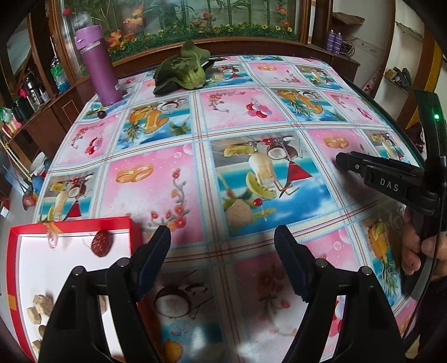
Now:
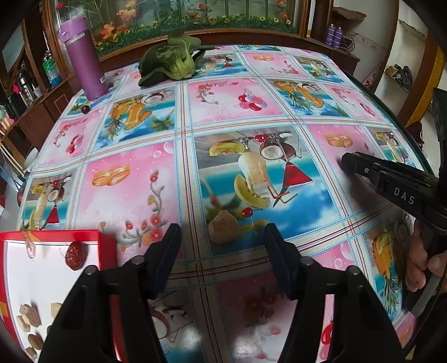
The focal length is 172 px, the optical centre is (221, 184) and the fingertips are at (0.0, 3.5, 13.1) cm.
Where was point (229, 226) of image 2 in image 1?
[243, 213]
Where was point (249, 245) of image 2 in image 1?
[260, 229]
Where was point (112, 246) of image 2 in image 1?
[138, 234]
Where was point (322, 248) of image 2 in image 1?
[322, 233]
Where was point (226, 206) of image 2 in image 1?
[240, 197]
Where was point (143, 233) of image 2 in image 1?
[168, 221]
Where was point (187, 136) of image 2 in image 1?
[203, 140]
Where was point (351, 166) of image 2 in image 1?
[345, 164]
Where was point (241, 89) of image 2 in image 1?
[248, 98]
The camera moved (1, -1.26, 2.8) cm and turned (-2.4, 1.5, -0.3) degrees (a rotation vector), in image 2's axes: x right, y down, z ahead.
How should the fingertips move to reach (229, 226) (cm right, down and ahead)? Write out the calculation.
In image 1: (243, 213)
Lens distortion: small
With the camera's turn undone = (243, 213) rotated by (2.4, -1.5, 0.3) degrees = (238, 206)
Parallax in y = 206 − 226 = -20 px
Pixels from centre = 206 − 184 = 22 px
Depth = (focal length × move down − pixels from centre × move ahead) ÷ parallax = (172 × (-1.26) − 22 × 2.8) ÷ (-20) = (-216.72 − 61.6) ÷ (-20) = -278.32 ÷ (-20) = 13.9 cm
Right of the camera = (x − centre x) × depth ÷ focal length = (229 − 221) × 13.9 ÷ 172 = 0.6 cm
Down from the camera = (y − centre y) × depth ÷ focal length = (226 − 184) × 13.9 ÷ 172 = 3.4 cm
Offset = (right, down, depth) − fingertips = (0.6, 3.4, 13.9) − (0.0, 3.5, 13.1) = (0.6, -0.1, 0.8) cm
Between the fingers? maybe
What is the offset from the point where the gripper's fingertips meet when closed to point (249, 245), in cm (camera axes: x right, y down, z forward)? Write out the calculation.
In image 1: (260, 229)
Lens distortion: small
With the camera's turn undone = (260, 229) rotated by (2.4, -1.5, 0.3) degrees = (255, 221)
Parallax in y = 221 − 245 = -24 px
Pixels from centre = 221 − 184 = 37 px
Depth = (focal length × move down − pixels from centre × move ahead) ÷ parallax = (172 × (-1.26) − 37 × 2.8) ÷ (-24) = (-216.72 − 103.6) ÷ (-24) = -320.32 ÷ (-24) = 13.3 cm
Right of the camera ≈ 2.3 cm
Down from the camera ≈ 5.1 cm
Offset = (right, down, depth) − fingertips = (2.3, 5.1, 13.3) − (0.0, 3.5, 13.1) = (2.3, 1.6, 0.2) cm
Between the fingers? maybe
